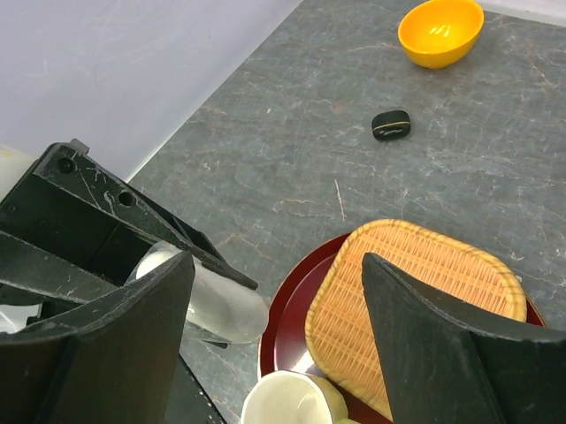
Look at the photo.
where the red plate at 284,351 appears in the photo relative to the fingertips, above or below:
below
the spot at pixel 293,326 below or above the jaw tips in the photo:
below
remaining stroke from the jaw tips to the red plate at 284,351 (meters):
0.06
